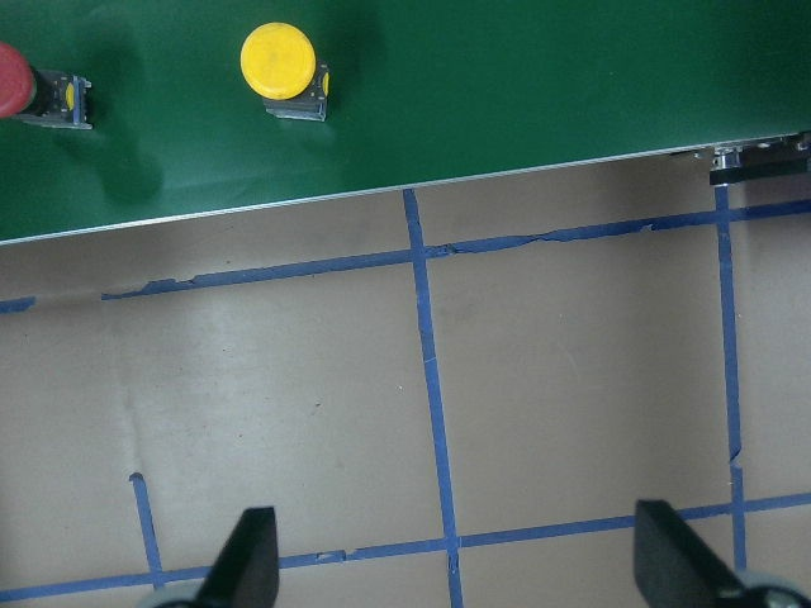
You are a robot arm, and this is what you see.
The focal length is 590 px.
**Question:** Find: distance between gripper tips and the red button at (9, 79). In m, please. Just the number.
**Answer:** 0.324

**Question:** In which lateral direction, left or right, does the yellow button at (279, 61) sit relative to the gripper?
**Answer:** left

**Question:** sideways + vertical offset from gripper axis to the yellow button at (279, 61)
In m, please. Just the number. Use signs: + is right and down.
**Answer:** [-0.083, -0.172]

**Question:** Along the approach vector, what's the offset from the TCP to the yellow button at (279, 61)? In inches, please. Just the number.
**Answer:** 7.3

